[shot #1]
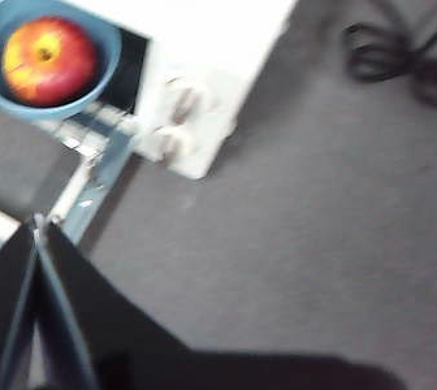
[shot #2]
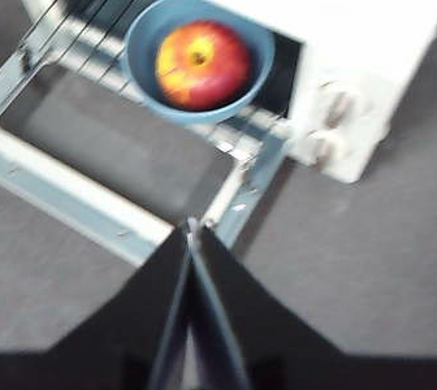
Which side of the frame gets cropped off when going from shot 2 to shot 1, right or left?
Left
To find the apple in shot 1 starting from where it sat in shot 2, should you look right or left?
Left
